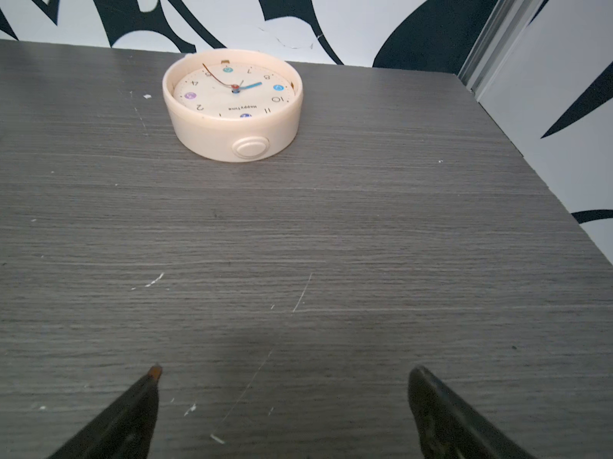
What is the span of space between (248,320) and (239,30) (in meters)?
0.37

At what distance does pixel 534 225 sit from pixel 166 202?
1.008 ft

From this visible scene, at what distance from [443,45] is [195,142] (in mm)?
389

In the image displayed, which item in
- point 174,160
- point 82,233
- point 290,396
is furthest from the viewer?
point 174,160

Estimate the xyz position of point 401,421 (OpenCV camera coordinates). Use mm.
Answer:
(48, 91, 134)

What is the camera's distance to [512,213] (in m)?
0.24

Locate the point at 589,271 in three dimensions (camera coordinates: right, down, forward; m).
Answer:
(0.218, 0.030, 0.213)

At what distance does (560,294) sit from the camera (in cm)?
19.7

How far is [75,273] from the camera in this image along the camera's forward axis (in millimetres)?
153

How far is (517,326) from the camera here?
0.580 ft

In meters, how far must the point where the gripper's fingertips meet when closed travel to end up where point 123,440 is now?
0.05

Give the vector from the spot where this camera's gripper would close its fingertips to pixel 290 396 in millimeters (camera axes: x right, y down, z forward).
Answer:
(-2, 31, 38)

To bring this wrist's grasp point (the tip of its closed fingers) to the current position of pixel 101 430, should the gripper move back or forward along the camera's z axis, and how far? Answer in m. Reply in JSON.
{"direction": "back", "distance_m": 0.031}

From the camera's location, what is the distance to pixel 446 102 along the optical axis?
13.65 inches

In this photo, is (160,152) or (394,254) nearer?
(394,254)

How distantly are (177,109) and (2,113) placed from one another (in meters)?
0.20

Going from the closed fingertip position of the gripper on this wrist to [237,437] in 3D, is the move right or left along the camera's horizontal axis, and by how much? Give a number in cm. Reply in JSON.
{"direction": "left", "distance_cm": 2.6}

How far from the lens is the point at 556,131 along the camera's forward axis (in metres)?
0.32

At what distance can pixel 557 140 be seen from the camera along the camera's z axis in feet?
1.04

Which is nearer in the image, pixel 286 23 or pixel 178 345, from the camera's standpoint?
pixel 178 345

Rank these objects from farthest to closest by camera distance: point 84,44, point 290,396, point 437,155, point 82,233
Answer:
point 84,44 → point 437,155 → point 82,233 → point 290,396

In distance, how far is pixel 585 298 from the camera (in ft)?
0.65

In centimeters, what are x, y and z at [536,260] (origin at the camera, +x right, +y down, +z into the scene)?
(17.9, 2.3, 21.3)

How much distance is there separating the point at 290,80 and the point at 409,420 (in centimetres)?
26.0

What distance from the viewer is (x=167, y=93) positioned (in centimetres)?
20.5

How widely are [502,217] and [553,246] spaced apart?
4.0 centimetres

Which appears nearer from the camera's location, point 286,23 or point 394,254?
point 394,254
